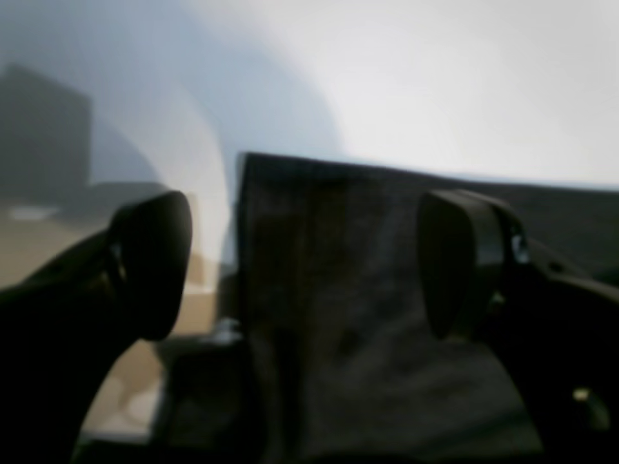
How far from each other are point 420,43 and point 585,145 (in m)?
0.09

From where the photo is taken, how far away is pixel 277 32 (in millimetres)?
116

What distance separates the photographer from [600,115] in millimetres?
143

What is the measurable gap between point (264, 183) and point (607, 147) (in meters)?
0.15

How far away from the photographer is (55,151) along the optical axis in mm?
117

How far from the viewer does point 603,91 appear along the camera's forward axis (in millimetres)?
140

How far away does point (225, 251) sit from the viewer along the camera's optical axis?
130 mm

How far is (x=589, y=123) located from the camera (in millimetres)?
143

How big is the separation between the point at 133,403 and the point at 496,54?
0.663 ft

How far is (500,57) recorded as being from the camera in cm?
13.0

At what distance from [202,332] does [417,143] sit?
110 millimetres

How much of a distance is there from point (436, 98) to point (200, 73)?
8.5 cm

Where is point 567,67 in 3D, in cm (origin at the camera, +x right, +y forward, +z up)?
(10.1, 13.6, 6.4)

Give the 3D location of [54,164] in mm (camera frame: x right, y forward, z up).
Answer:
(-86, 118, 23)

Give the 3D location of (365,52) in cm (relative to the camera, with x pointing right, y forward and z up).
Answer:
(2.0, 12.2, 6.3)

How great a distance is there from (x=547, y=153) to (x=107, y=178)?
171mm

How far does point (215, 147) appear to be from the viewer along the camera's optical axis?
0.12m

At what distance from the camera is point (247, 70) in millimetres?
118
